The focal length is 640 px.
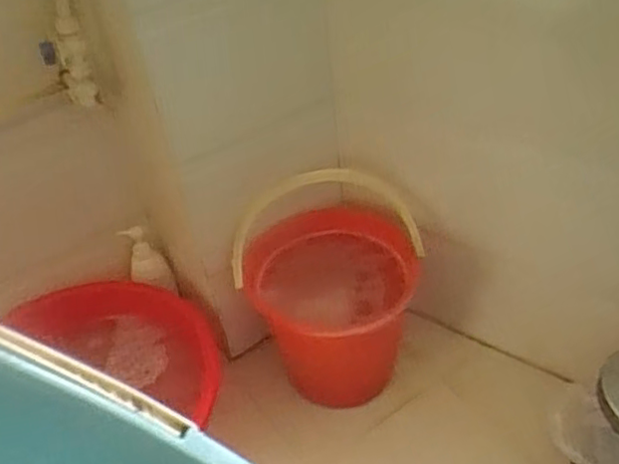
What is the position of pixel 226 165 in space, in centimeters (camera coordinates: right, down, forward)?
(-13.9, -11.1, 106.9)

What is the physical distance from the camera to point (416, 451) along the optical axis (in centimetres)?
109.3

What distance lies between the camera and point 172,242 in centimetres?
124.4

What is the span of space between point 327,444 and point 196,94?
64.1 centimetres

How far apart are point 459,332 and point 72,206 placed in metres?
0.76

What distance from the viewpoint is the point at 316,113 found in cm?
107.5

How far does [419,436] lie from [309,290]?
12.62 inches

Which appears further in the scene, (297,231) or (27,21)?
(297,231)

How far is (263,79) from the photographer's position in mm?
1037

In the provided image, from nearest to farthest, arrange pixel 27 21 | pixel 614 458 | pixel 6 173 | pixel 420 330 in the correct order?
pixel 614 458 < pixel 27 21 < pixel 6 173 < pixel 420 330

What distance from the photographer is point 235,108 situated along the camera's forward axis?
105.5cm

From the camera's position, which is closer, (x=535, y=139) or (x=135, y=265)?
(x=535, y=139)

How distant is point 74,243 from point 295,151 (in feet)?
1.51

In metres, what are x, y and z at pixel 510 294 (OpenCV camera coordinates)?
(0.375, 0.116, 1.194)

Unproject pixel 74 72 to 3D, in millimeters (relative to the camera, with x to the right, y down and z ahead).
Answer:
(-364, -247, 987)

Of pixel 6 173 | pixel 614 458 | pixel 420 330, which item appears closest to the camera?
pixel 614 458

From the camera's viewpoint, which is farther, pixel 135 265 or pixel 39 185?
pixel 135 265

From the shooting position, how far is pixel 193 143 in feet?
3.58

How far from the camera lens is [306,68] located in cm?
103.3

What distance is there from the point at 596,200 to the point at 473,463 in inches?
19.67

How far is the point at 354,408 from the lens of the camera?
45.16 inches

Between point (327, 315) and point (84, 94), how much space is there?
20.93 inches

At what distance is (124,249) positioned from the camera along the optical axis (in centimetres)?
123.9
